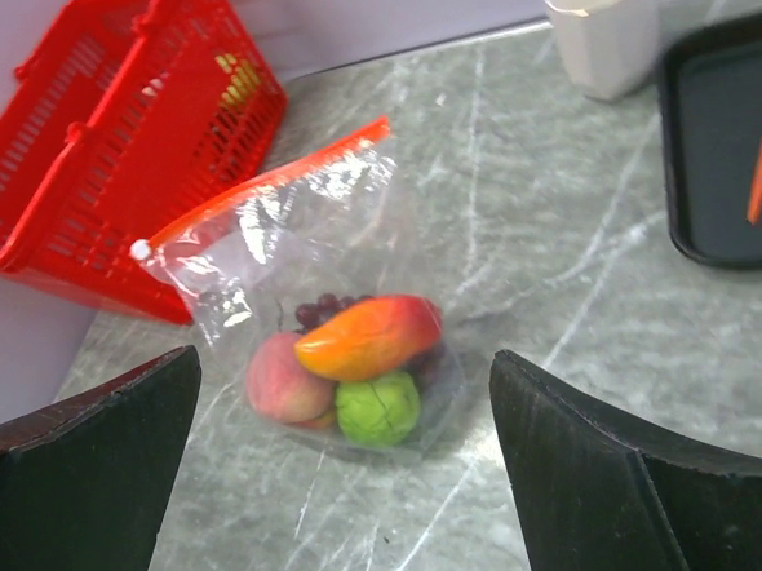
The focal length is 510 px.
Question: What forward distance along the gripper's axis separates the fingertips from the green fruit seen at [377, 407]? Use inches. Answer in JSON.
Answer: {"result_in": 4}

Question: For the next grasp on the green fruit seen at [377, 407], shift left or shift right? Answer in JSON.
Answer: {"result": "right"}

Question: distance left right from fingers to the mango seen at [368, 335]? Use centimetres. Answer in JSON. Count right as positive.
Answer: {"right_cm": 1}

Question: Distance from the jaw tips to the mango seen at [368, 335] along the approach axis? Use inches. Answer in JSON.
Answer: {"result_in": 5}

